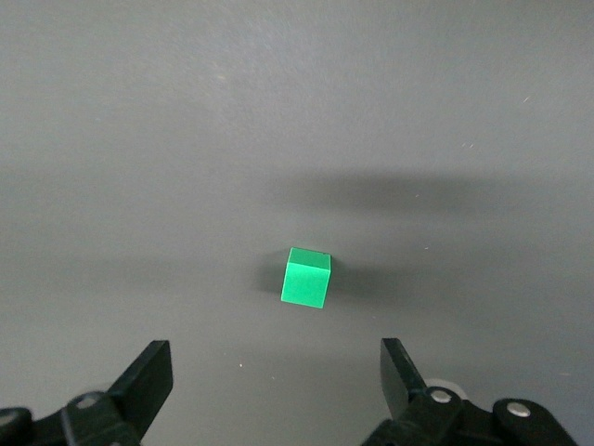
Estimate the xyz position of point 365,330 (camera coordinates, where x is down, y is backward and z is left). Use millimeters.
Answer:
(95, -330, -60)

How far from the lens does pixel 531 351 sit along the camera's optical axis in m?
0.324

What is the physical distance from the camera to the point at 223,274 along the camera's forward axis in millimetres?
325

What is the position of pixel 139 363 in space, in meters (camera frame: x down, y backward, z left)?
(0.049, -0.127, 0.057)

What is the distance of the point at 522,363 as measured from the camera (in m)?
0.328

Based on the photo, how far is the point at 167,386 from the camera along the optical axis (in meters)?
0.147

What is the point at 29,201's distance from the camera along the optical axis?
0.317 meters

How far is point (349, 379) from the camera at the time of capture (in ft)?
1.136

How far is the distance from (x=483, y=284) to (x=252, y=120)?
0.239m

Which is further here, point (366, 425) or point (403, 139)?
point (366, 425)

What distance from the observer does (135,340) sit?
351mm

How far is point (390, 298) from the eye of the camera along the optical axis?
0.320m

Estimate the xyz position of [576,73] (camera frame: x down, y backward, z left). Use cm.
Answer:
(-11.1, -25.9, -20.1)

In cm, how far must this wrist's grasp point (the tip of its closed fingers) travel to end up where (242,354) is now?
19.8

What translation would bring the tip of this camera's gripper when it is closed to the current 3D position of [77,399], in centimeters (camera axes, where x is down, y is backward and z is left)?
(-1.1, 5.9, 5.5)

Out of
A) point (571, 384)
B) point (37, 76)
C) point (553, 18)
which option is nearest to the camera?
point (553, 18)

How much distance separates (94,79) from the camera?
284 mm

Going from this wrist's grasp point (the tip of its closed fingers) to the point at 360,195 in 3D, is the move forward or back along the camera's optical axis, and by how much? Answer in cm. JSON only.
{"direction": "forward", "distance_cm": 13.1}

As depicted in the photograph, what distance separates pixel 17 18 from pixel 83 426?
32.1 cm

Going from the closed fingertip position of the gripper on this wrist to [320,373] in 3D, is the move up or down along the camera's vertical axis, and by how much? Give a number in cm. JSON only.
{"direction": "down", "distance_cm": 7.9}

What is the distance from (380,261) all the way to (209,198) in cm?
15.6

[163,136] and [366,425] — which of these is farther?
[366,425]

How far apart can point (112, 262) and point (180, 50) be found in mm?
194

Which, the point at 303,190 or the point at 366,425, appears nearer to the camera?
the point at 303,190

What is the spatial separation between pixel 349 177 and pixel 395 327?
0.145 meters

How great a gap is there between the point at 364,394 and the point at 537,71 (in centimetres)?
31.2

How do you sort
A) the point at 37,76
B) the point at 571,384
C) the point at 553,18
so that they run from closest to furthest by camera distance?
the point at 553,18 → the point at 37,76 → the point at 571,384
